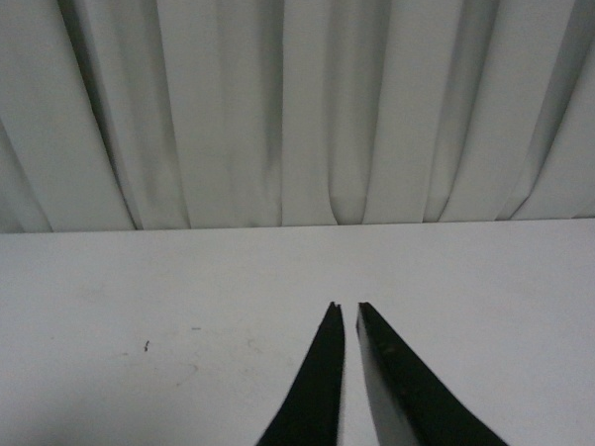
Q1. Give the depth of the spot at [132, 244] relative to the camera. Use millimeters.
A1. about 611 millimeters

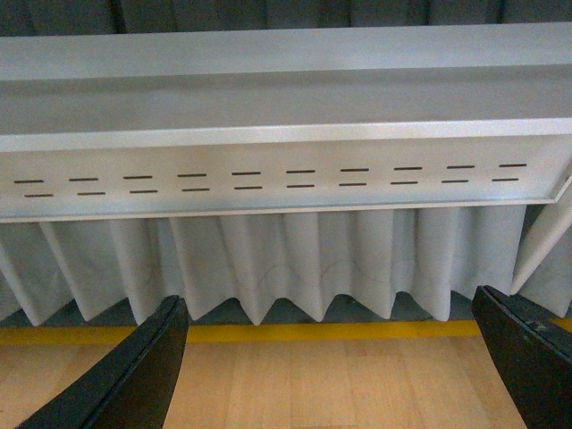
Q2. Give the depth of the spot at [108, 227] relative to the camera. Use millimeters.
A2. about 741 millimeters

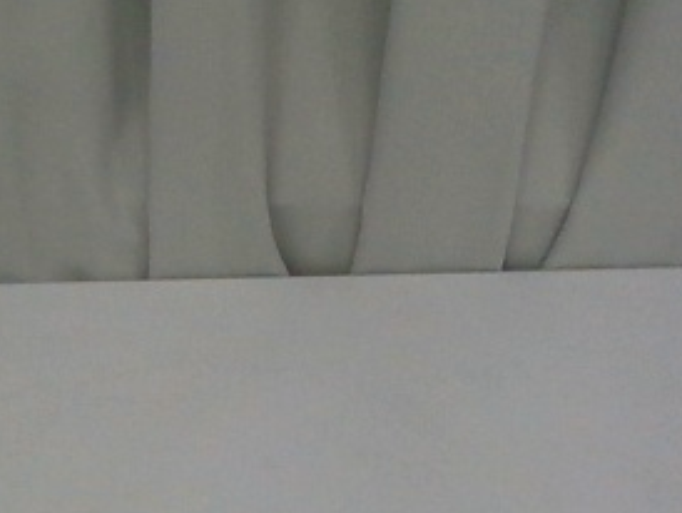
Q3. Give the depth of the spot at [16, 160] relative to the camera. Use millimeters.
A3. about 551 millimeters

